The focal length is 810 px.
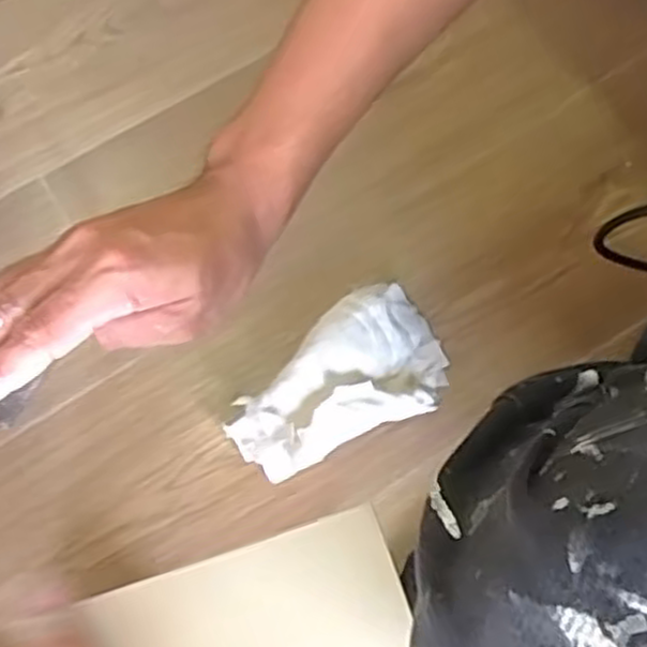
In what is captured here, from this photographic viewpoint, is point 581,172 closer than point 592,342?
No

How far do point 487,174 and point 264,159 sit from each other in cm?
37.4

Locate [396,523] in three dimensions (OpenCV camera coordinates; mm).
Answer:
(56, 152, 608)

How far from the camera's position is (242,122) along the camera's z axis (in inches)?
16.24

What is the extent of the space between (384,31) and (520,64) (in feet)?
1.32

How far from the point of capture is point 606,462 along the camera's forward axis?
18.1 cm

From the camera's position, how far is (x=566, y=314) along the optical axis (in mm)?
666

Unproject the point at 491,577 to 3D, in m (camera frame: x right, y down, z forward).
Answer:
(0.037, 0.056, 0.174)

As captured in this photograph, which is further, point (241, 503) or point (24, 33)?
point (24, 33)

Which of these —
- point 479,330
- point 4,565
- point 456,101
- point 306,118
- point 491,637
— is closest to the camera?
point 491,637

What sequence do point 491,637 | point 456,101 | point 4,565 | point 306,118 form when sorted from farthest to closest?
point 456,101
point 4,565
point 306,118
point 491,637

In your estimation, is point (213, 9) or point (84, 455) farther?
point (213, 9)

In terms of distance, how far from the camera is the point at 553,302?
0.67 meters

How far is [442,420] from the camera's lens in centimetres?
63.3

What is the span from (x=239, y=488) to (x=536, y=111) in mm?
425

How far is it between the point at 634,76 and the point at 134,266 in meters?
0.57

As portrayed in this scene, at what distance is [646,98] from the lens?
75.6 cm

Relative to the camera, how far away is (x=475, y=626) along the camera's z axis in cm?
17.2

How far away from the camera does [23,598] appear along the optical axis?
0.59 meters

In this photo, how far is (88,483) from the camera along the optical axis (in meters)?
0.62

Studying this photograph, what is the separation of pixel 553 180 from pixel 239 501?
0.39m

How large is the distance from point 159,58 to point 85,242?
463 millimetres

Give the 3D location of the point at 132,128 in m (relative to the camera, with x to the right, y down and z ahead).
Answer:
(-0.172, -0.175, 0.755)
